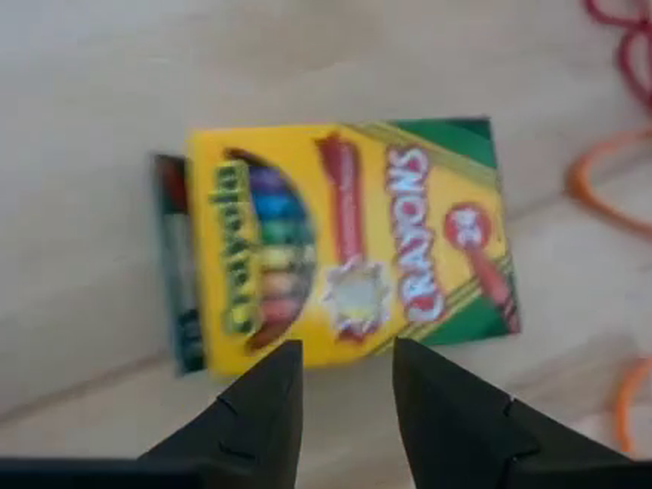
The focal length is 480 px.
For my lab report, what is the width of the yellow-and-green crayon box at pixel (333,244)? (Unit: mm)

roughly 96 mm

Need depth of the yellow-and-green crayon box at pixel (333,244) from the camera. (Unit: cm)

roughly 14.2 cm

